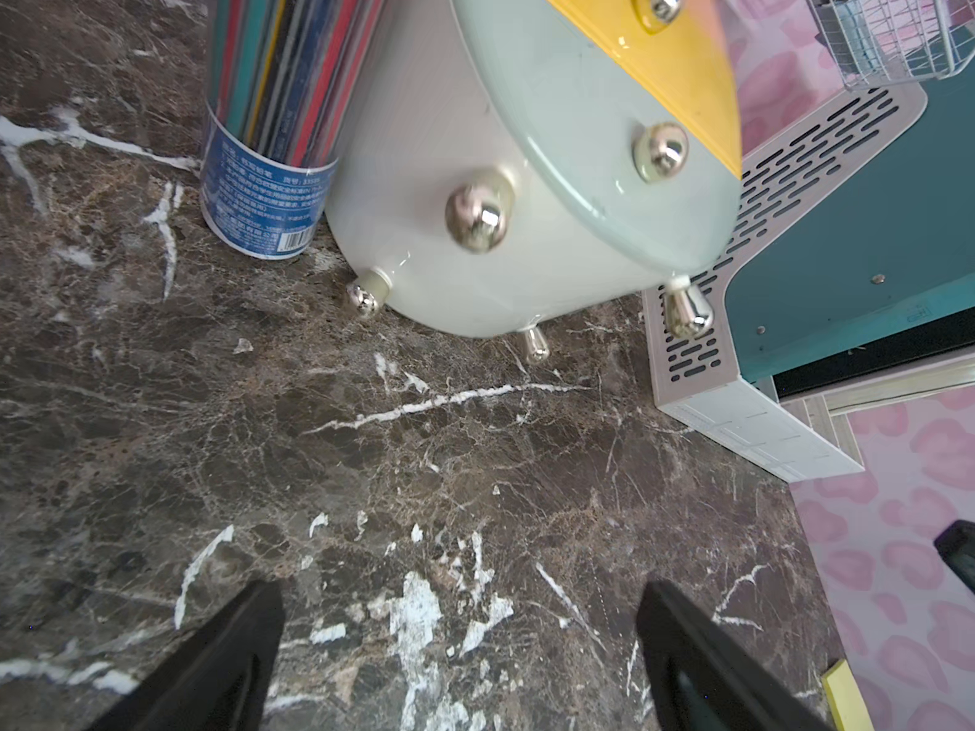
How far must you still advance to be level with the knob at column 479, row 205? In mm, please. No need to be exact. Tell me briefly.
109 mm ahead.
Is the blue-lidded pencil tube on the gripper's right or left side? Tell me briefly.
Left, no doubt.
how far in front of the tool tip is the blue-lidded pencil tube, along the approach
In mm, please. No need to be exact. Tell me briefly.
126 mm or so.
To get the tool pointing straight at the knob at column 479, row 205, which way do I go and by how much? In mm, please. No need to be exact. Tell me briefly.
7 mm right and 68 mm up, roughly.
